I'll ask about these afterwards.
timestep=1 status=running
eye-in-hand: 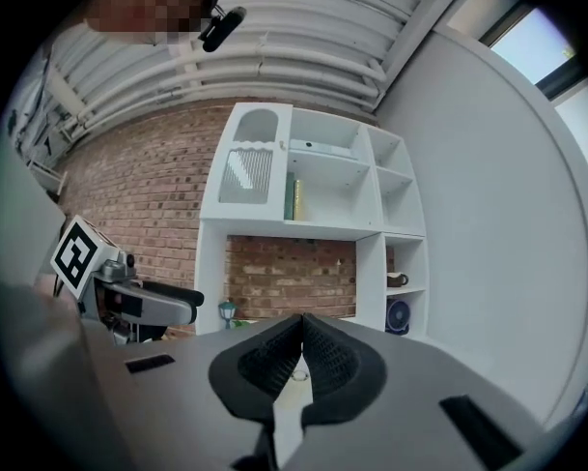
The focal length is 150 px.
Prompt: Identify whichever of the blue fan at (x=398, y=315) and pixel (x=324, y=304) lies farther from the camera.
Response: pixel (x=324, y=304)

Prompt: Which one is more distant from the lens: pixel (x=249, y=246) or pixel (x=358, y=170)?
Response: pixel (x=249, y=246)

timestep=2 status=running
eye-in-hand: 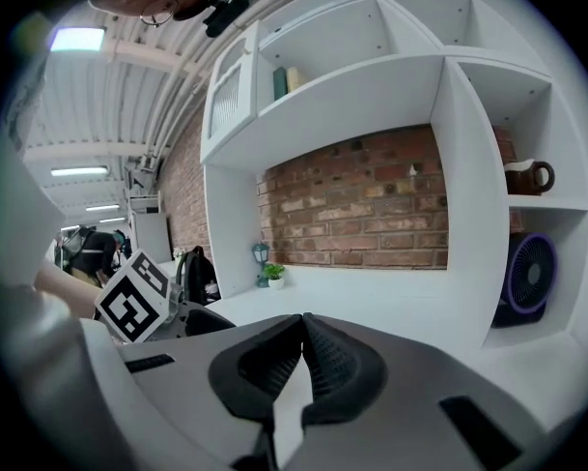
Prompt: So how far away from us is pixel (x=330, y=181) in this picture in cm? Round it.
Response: 55

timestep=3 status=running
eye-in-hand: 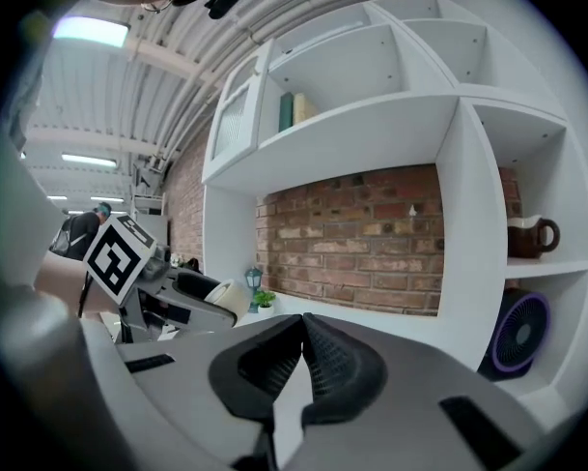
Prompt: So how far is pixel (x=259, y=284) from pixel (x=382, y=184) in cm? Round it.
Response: 63

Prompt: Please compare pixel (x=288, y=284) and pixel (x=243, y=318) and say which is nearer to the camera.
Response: pixel (x=243, y=318)

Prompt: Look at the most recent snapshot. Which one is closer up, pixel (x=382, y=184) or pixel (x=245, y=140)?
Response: pixel (x=245, y=140)

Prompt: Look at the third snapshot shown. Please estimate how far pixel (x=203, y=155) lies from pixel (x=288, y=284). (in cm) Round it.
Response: 163

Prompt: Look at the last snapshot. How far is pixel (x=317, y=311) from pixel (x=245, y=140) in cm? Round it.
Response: 57

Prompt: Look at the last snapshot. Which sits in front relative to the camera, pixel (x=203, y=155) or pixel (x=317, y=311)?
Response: pixel (x=317, y=311)

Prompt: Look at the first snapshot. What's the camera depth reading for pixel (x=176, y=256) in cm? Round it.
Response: 75

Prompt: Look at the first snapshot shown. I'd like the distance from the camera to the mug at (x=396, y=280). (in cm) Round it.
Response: 58

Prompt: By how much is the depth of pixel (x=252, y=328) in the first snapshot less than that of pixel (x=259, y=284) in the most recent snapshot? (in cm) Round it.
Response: 53

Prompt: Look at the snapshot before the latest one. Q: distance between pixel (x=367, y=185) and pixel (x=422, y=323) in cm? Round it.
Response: 45

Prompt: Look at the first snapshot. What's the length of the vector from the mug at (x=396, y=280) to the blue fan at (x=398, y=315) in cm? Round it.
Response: 18

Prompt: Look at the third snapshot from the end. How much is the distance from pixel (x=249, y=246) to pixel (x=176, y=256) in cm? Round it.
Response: 46

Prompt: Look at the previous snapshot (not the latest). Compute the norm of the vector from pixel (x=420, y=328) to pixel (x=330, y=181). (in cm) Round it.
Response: 55

